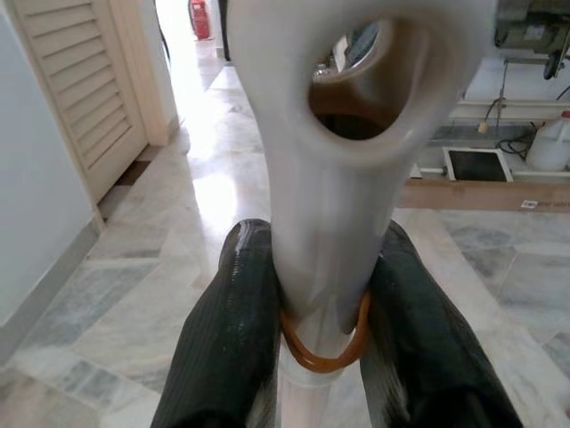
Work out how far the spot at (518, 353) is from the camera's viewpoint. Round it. About 0.89 metres from the camera.
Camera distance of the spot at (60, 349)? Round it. It's 0.91 metres away.
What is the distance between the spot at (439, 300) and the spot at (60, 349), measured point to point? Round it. Estimated: 1.09 metres.
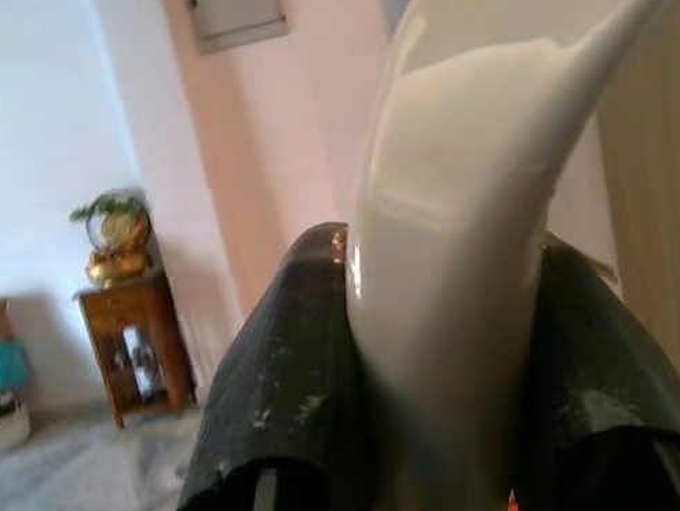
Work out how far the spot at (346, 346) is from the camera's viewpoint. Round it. About 0.06 metres from the camera.
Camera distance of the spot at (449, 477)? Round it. It's 0.06 metres away.
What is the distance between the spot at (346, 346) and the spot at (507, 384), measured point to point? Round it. Estimated: 0.02 metres.
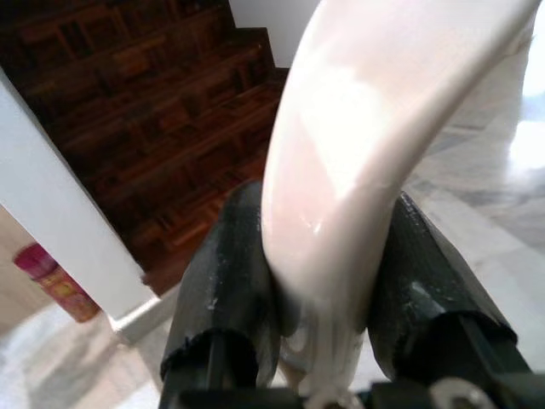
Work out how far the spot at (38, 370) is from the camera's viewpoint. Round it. About 1.04 metres from the camera.
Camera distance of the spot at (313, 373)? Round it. It's 0.07 metres away.
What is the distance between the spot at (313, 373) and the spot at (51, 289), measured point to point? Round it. Estimated: 1.21 metres.
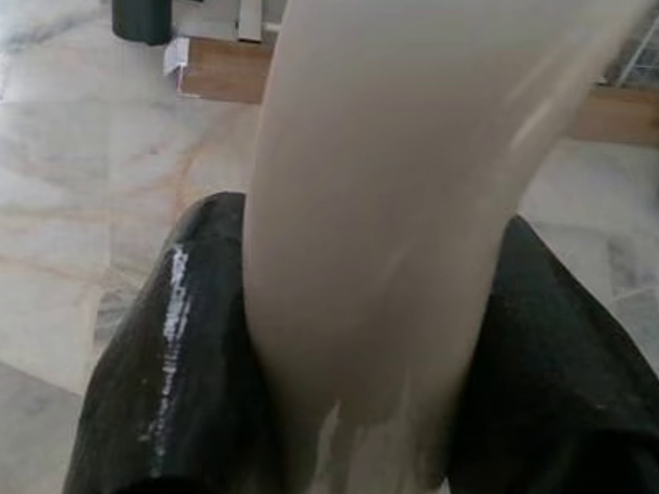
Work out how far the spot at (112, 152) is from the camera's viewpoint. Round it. About 1.07 metres from the camera.
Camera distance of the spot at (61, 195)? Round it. It's 0.99 metres away.
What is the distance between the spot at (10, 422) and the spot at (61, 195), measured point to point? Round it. Estimated: 0.37 metres.
